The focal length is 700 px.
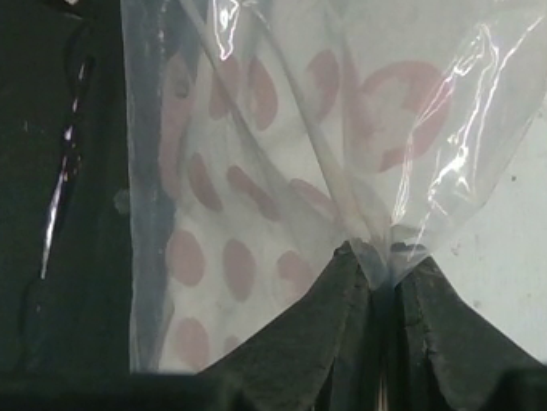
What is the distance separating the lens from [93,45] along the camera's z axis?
0.444 metres

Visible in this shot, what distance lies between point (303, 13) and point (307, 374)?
0.115 meters

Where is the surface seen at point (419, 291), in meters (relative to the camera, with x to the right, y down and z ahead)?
(0.024, 0.014, 0.111)

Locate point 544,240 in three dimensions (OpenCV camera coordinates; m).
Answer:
(0.187, 0.024, 0.460)

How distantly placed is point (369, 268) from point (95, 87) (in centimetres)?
34.2

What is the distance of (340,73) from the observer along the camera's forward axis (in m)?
0.169

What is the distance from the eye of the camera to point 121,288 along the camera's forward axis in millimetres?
412

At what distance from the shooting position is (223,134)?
0.196 metres

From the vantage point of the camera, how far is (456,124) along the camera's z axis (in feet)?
0.506

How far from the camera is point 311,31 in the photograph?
0.172 metres

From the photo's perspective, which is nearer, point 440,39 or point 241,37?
point 440,39

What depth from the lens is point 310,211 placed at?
7.10 inches

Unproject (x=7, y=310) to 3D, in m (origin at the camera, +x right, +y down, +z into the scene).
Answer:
(-0.138, 0.055, 0.400)

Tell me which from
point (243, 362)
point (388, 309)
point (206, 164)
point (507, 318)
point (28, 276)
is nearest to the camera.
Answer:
point (243, 362)

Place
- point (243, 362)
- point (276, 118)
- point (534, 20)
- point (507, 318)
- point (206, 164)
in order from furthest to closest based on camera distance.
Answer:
point (507, 318), point (206, 164), point (276, 118), point (534, 20), point (243, 362)

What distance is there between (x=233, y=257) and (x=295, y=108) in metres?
0.050

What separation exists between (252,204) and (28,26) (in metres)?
0.301

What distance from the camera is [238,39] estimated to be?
18.6cm

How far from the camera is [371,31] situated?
6.43 inches

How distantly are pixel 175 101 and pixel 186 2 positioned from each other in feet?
0.097

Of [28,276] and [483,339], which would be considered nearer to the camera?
[483,339]

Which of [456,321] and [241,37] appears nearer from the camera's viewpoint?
[456,321]

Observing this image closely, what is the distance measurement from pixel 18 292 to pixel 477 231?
0.276 m
